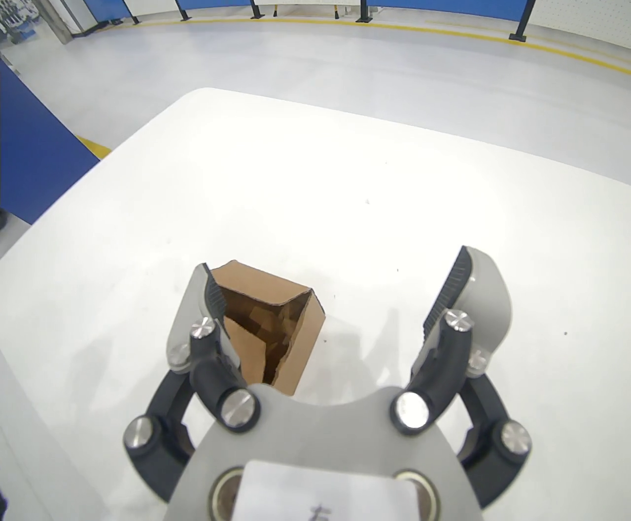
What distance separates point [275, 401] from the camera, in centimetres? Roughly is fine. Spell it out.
Six centimetres

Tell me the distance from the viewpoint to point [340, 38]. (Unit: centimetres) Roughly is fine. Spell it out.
Two hundred twenty-five centimetres

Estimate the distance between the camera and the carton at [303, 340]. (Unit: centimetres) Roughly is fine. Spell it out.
Twenty-one centimetres

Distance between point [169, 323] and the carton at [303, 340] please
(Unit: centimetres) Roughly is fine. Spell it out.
Seventeen centimetres

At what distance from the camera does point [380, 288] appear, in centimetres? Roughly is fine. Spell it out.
Twenty-six centimetres

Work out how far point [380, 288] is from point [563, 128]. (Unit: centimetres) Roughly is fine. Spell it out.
One hundred ninety-four centimetres

